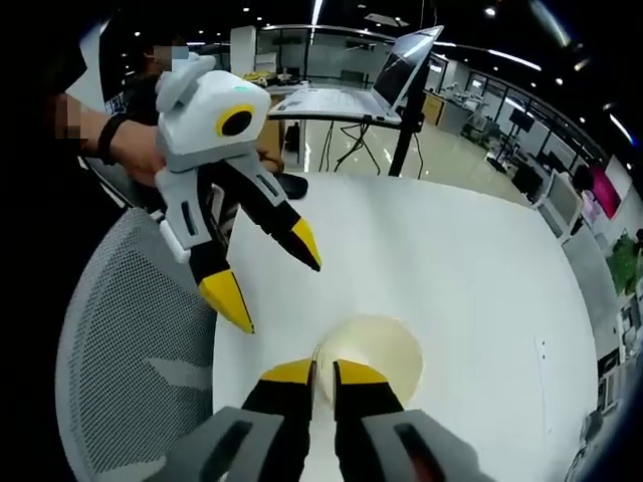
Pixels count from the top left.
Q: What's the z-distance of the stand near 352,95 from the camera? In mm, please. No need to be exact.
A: 462 millimetres.
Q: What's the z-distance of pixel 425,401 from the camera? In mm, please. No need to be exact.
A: 200 millimetres.
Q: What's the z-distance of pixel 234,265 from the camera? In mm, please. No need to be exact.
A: 296 millimetres.
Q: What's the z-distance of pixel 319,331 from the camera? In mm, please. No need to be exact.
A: 251 millimetres.
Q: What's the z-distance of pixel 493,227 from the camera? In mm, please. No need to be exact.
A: 423 millimetres.
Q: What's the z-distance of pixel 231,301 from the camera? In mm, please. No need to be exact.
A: 126 millimetres.
